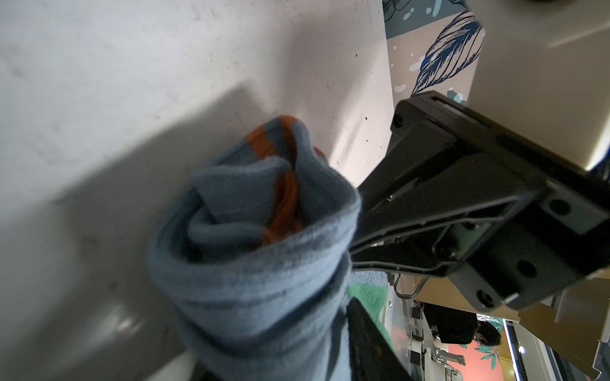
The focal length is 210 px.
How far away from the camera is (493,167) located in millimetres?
80

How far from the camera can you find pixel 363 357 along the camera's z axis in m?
0.069

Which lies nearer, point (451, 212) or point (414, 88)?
point (451, 212)

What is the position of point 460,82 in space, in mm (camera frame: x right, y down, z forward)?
(366, -225, 497)

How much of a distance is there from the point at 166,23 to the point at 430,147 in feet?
0.343

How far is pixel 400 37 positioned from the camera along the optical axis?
19.62 inches

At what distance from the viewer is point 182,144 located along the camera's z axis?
0.220 feet

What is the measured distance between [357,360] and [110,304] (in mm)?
76

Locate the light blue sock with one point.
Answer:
(264, 264)

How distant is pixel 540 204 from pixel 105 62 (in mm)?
147

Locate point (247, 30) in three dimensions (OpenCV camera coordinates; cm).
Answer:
(-2.4, -6.2, 9.1)

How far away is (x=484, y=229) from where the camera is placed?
87 mm

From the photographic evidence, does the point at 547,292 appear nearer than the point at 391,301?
Yes

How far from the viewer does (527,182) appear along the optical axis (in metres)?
0.074

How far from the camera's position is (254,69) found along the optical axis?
95 mm

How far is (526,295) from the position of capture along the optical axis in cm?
9.3

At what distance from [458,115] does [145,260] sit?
0.138 meters

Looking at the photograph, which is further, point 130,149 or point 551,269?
point 551,269
